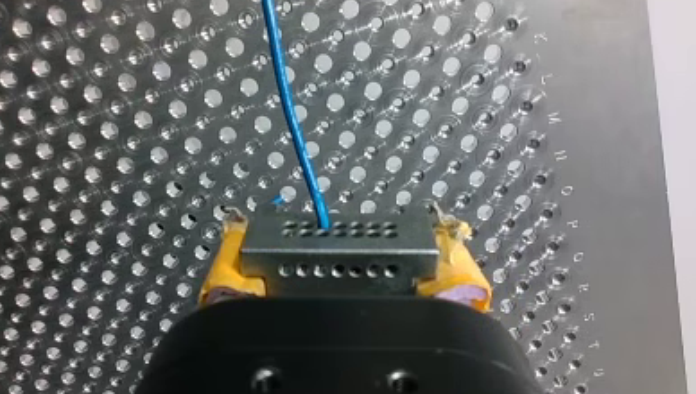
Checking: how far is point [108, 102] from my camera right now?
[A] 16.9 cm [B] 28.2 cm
[B]
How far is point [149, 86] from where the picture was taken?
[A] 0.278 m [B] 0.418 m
[A]
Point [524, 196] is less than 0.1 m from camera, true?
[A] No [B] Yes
[A]
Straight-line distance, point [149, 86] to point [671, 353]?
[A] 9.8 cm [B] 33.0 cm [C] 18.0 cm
[B]
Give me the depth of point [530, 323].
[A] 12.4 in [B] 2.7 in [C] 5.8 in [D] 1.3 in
[A]
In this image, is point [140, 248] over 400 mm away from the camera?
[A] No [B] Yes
[A]
